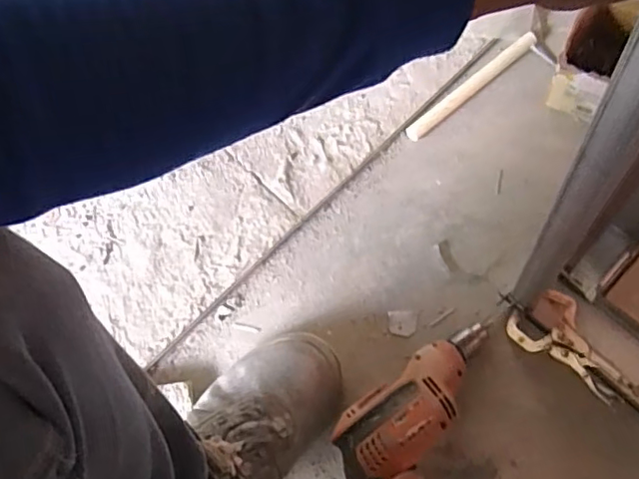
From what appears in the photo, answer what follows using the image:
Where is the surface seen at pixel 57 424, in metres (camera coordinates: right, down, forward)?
(-0.112, 0.079, 0.253)

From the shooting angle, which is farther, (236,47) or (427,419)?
(427,419)

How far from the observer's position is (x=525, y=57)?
2.632 ft

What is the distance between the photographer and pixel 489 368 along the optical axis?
0.658 m

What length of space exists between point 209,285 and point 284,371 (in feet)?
0.530

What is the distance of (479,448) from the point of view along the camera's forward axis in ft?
2.046

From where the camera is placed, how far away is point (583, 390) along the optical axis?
24.60 inches

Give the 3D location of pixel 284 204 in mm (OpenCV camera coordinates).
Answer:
(-46, -46, 753)

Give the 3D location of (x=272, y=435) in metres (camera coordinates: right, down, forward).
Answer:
(-0.048, 0.201, 0.597)

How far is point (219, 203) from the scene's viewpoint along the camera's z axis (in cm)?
76.6

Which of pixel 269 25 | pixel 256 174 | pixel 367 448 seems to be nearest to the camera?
pixel 269 25

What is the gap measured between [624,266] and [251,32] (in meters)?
0.591

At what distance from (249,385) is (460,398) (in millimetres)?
237

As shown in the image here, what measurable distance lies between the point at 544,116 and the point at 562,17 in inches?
6.88

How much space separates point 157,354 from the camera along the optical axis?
0.707m

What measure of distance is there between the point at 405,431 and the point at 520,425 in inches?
5.70

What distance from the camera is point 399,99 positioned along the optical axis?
0.803 metres

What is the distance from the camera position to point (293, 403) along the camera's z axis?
618 mm

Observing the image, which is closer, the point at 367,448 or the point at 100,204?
the point at 367,448

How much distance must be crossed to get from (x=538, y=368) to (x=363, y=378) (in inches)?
7.83

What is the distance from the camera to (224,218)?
75.7cm

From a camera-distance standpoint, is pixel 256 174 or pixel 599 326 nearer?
pixel 599 326

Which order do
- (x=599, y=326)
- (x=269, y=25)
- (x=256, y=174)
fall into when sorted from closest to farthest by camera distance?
(x=269, y=25) → (x=599, y=326) → (x=256, y=174)
